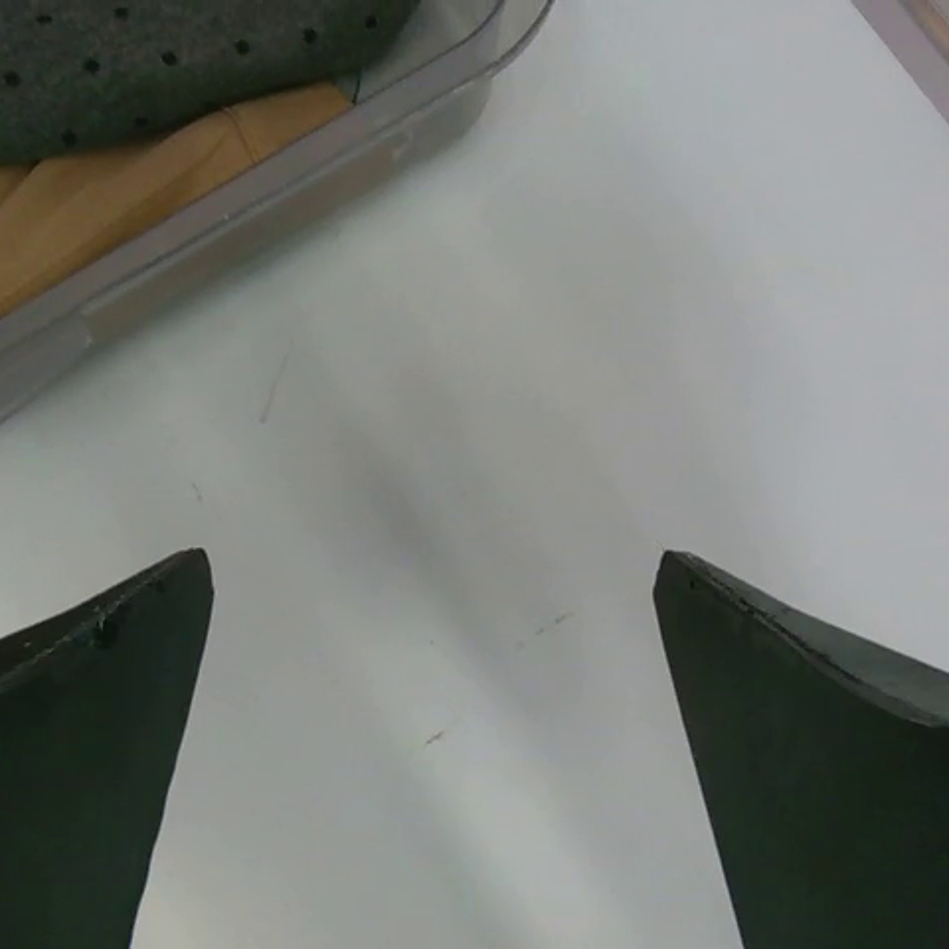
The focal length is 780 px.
Prompt: Tell me which way, left or right, the TCP should go for the tan garment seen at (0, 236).
[1] right
[2] left
Response: [2]

Prompt: Would moving the gripper 30 centimetres in its pointing direction leave it still before the tan garment?
[1] No
[2] Yes
Response: [1]

